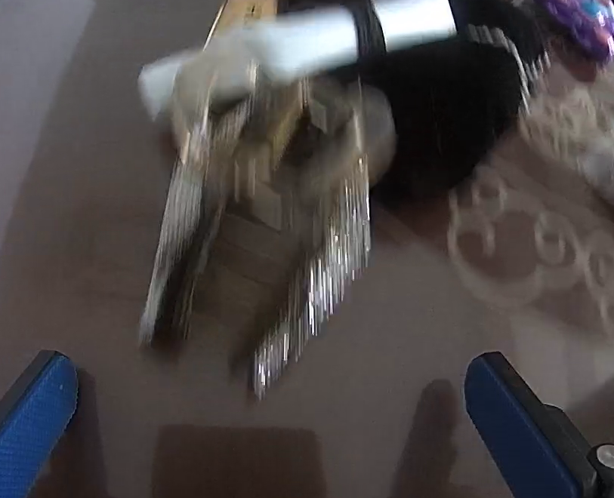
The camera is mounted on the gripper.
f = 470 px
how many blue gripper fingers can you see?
two blue fingers
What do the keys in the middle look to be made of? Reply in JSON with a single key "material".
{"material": "metal"}
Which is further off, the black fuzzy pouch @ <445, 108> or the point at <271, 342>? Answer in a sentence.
Between the black fuzzy pouch @ <445, 108> and the point at <271, 342>, the one lying at greater depth is the black fuzzy pouch @ <445, 108>.
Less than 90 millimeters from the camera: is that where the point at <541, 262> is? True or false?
False
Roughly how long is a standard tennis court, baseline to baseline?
A standard tennis court is about 23.8 metres (78 feet) long.
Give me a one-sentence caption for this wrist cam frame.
A motion-blurred bunch of items, including keys, above a brown surface between two blue gripper fingers.
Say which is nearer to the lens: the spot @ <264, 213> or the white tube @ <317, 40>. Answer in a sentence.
Measured from the camera, the closer of the spot @ <264, 213> and the white tube @ <317, 40> is the spot @ <264, 213>.
